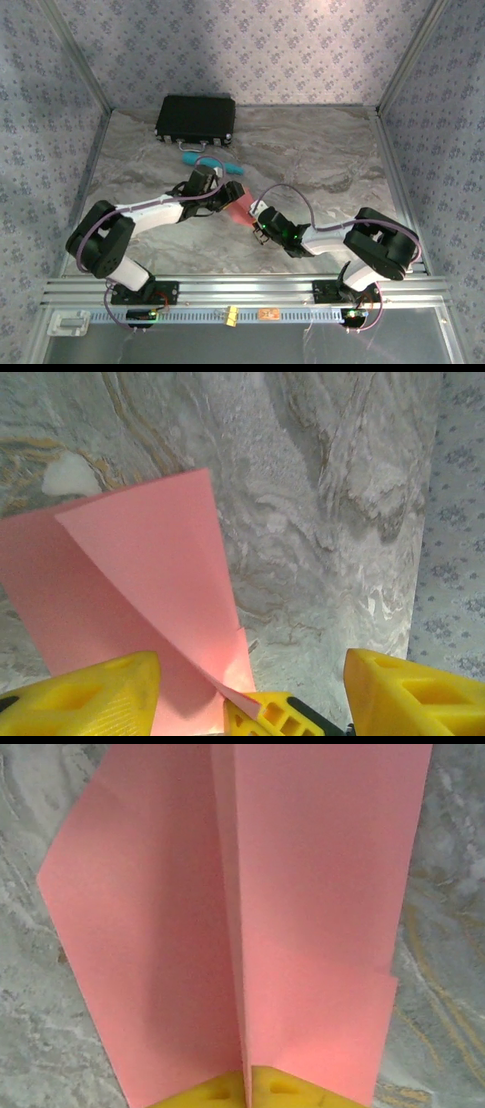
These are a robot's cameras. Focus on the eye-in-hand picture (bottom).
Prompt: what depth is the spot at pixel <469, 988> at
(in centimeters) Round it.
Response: 11

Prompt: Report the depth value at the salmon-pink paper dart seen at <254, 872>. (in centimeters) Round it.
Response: 12

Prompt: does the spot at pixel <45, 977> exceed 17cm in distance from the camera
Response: No.

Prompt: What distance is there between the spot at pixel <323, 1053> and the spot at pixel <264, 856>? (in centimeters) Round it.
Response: 5

